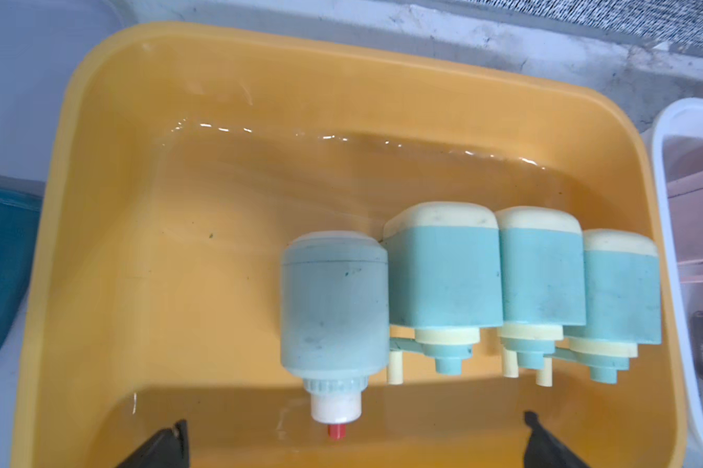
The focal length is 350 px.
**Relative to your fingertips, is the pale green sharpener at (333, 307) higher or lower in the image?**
Higher

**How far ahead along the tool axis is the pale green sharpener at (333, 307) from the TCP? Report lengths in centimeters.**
About 6.4 cm

